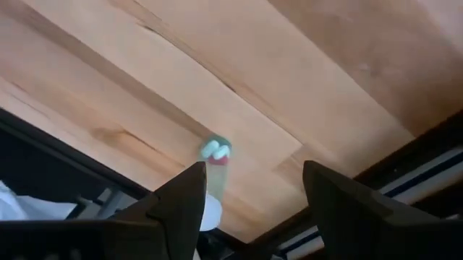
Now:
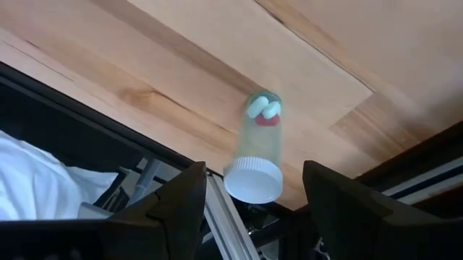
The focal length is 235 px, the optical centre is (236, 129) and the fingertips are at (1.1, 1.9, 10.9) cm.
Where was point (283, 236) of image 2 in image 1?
out of view
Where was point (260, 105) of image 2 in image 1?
[212, 147]
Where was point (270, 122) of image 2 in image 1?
[220, 162]
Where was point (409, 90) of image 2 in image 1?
[329, 144]
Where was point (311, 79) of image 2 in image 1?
[254, 131]
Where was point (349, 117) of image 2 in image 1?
[287, 162]
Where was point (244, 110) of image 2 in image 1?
[200, 151]
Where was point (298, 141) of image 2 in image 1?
[245, 180]
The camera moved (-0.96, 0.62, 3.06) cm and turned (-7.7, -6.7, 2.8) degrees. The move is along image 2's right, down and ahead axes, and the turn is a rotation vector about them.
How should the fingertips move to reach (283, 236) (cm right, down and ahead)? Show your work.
Match in image 1: out of view, so can't triangulate
Estimated depth ~ 23.5 cm
Right of the camera = (x - centre x) * depth / focal length = (283 - 236) * 23.5 / 235 = 4.7 cm
Down from the camera = (y - centre y) * depth / focal length = (236 - 129) * 23.5 / 235 = 10.7 cm
From the fingertips = (right, down, depth) - fingertips = (4.7, 10.7, 23.5) - (1.1, 1.9, 10.9) = (3.6, 8.8, 12.6) cm
Would the fingertips close on that exact spot? no
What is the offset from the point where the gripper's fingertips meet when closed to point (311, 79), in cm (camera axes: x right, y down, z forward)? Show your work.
Match in image 1: (254, 131)
Lens distortion: small
With the camera's turn undone = (254, 131) rotated by (7.7, 6.7, -2.8) degrees = (282, 97)
Parallax in x = 282 - 311 = -29 px
Pixels from centre = 282 - 236 = 46 px
Depth = (focal length * move right - pixels from centre * move ahead) / parallax = (235 * (-0.96) - 46 * 3.06) / (-29) = (-225.6 - 140.76) / (-29) = -366.36 / (-29) = 12.6 cm
Right of the camera = (x - centre x) * depth / focal length = (311 - 236) * 12.6 / 235 = 4.0 cm
Down from the camera = (y - centre y) * depth / focal length = (79 - 129) * 12.6 / 235 = -2.7 cm
From the fingertips = (right, down, depth) - fingertips = (4.0, -2.7, 12.6) - (1.1, 1.9, 10.9) = (2.9, -4.6, 1.7) cm
Would the fingertips close on that exact spot? no
